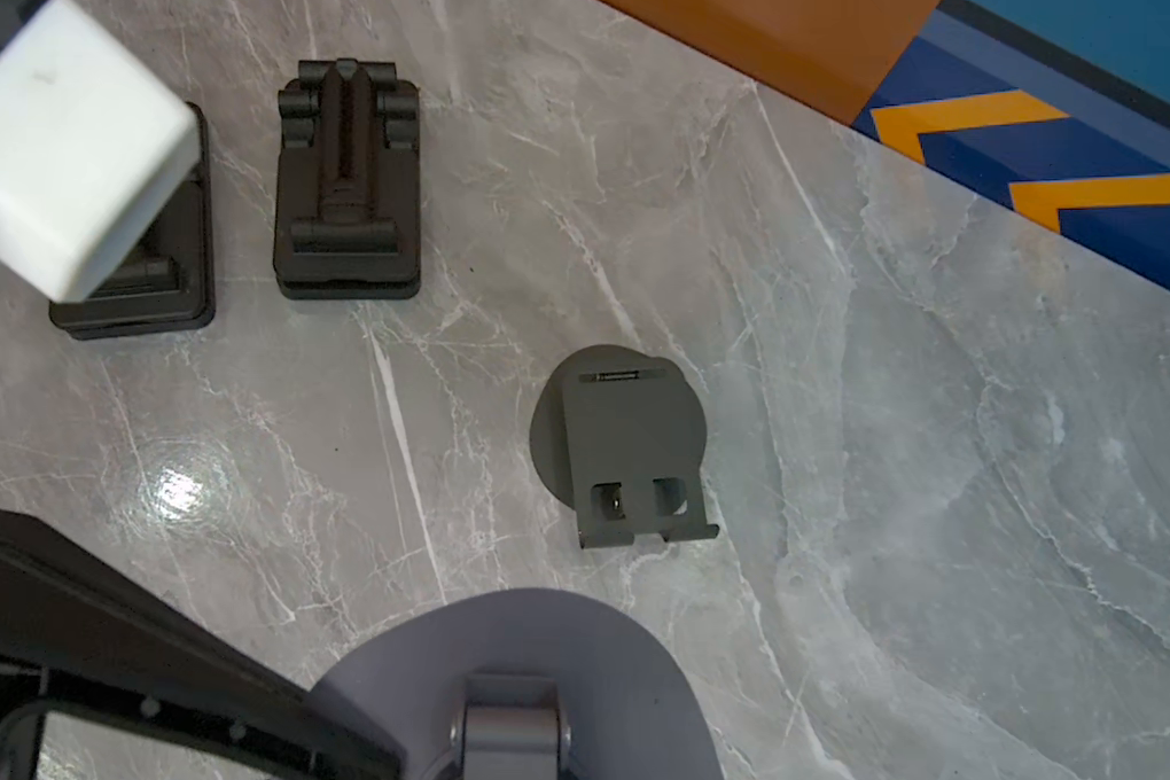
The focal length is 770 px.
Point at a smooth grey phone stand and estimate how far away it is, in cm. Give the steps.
Pixel: (618, 422)
Edge pixels: (606, 345), (631, 542)
Apparent span = sqrt((631 - 606)**2 + (542 - 345)**2) = 199 px
True span ~ 9.0 cm
Depth = focal length * true span / apparent span = 770 * 9.0 / 199 = 34.8 cm
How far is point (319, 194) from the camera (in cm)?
36.9
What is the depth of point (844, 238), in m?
0.413
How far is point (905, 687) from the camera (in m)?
0.357
